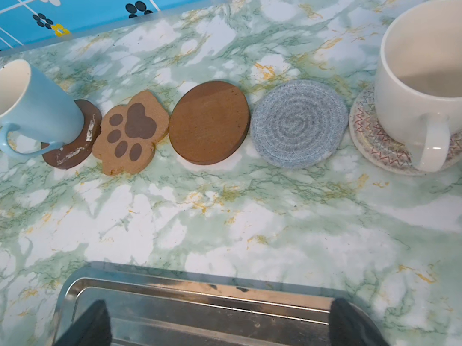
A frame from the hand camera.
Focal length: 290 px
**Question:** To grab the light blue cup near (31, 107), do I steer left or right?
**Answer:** Left, that's it.

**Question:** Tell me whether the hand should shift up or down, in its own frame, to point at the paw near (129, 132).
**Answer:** Go down.

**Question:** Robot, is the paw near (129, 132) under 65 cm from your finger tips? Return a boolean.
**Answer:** True

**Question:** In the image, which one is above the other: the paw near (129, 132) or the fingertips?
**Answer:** In the image, the paw near (129, 132) is above the fingertips.

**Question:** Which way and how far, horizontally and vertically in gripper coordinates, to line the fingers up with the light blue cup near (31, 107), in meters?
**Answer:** You'd move 0.230 m left and 0.027 m down.

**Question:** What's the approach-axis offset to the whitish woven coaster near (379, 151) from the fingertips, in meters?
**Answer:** 0.198 m forward.

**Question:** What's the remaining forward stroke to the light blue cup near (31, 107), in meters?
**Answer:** 0.283 m in the pointing direction.

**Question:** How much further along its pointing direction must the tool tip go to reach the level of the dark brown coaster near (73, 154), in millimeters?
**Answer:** About 324 mm along the axis.

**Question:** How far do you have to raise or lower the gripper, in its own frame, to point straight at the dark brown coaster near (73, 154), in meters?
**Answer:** Move 0.110 m down.

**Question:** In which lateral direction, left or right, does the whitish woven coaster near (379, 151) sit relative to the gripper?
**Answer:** I'd say right.

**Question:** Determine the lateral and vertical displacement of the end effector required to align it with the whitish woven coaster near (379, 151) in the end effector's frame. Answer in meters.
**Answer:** Go 0.167 m right and 0.040 m down.

